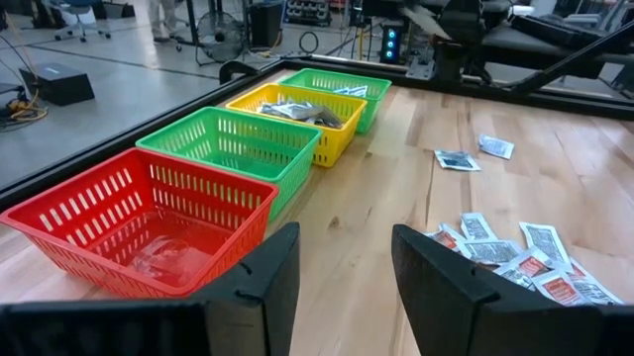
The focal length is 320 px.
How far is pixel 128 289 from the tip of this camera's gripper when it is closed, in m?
0.186

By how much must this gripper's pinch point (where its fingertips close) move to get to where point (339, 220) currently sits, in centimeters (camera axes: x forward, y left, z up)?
(22.0, -1.0, -2.0)

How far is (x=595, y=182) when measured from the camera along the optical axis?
0.425m

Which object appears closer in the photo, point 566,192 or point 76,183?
point 76,183

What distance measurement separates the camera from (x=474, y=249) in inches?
11.71

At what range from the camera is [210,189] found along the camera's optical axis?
0.292 m

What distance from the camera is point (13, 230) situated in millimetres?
288

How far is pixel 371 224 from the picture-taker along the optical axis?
0.327 meters

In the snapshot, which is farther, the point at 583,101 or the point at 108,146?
the point at 583,101

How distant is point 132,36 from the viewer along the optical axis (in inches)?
177.84

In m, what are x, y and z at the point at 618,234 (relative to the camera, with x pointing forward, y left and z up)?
(0.335, -0.316, -0.056)

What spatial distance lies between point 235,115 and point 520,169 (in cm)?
39.1

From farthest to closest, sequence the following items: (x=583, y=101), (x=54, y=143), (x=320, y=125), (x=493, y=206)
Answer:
1. (x=54, y=143)
2. (x=583, y=101)
3. (x=320, y=125)
4. (x=493, y=206)

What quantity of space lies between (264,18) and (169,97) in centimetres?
214.4

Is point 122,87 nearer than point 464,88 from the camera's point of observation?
No

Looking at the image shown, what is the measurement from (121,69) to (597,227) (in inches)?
157.82

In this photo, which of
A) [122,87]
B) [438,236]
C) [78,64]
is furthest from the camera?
[78,64]

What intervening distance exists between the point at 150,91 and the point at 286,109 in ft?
9.652

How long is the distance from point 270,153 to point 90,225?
20.4cm

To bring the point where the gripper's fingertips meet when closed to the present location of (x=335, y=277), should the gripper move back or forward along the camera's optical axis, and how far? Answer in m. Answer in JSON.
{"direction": "forward", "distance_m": 0.159}

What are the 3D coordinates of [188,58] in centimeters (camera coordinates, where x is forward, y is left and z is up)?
(372.2, 153.2, 143.7)

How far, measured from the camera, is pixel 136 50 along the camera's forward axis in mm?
3893

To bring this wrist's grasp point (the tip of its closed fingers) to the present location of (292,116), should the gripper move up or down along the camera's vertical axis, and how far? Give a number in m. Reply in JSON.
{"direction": "up", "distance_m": 0.107}

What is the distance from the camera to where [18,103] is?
2420mm

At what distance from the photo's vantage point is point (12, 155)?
1.928 meters

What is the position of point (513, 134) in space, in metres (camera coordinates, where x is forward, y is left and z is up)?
(0.537, -0.327, 0.079)

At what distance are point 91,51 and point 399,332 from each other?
4845mm
